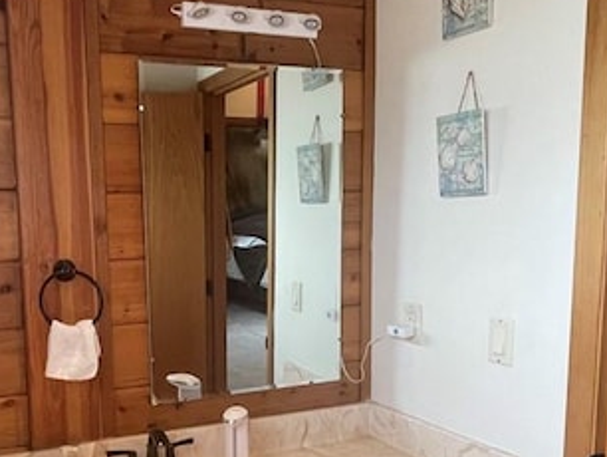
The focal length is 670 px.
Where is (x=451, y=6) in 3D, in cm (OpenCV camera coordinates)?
(36, -55, 188)

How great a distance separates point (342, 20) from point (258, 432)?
1.24 metres

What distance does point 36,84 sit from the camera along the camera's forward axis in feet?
5.43

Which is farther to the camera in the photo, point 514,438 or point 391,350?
point 391,350

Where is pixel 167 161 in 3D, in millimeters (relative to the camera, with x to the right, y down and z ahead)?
(-378, -180, 1853)

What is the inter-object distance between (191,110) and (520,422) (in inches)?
46.3

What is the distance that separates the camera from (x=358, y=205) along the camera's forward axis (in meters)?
2.15

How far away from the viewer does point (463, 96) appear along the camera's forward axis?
1837mm

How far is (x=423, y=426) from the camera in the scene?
6.39ft

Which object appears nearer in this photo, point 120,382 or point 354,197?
point 120,382

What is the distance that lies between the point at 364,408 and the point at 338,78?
1.02 metres

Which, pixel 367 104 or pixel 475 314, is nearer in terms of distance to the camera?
pixel 475 314

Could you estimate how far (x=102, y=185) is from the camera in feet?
5.70

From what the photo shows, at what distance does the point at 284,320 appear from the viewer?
2.06 m

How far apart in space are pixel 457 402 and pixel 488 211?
52cm

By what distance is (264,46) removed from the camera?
1996 mm

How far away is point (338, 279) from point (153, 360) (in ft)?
2.10

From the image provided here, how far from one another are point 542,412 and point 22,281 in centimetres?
131

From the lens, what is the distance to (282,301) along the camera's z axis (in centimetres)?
206

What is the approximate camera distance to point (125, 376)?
178cm

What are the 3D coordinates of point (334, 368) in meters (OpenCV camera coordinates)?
(0.09, 0.44, 2.11)
